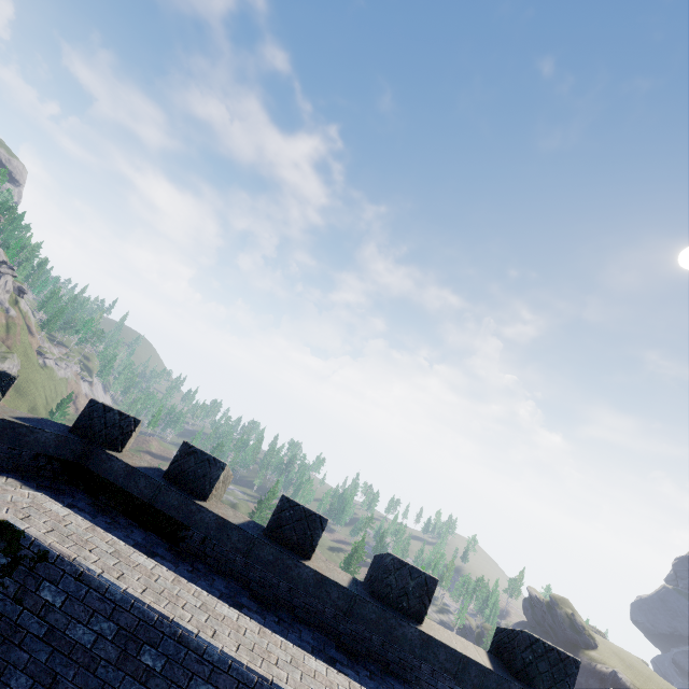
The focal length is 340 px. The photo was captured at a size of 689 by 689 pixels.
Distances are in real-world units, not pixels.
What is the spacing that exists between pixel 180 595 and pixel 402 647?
5.57m

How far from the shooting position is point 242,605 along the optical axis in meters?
7.38

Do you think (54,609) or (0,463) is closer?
(54,609)

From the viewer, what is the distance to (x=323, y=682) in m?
4.76

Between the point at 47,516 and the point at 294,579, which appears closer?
the point at 47,516

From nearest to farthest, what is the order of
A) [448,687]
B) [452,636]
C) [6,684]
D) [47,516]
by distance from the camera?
[6,684]
[47,516]
[448,687]
[452,636]

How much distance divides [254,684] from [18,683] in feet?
9.62

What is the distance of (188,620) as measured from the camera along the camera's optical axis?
461 centimetres

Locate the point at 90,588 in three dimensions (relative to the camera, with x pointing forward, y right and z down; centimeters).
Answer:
(455, -335, 322)

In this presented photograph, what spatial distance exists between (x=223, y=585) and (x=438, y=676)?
5168 mm

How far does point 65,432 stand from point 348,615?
8202mm

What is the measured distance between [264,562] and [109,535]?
12.6 ft

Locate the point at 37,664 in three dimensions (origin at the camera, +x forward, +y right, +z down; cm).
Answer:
(433, -386, 403)

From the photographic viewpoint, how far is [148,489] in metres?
8.57

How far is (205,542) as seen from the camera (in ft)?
27.2

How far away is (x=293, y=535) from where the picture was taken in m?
8.59

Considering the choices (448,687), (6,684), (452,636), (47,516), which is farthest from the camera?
(452,636)

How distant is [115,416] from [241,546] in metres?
4.74

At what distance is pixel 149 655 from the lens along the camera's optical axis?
4.36 metres

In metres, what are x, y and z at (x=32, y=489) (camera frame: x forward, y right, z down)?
(7.62, -6.90, 3.20)

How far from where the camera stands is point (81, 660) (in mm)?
4344

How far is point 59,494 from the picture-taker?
7.95m

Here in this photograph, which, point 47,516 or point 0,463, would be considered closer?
point 47,516
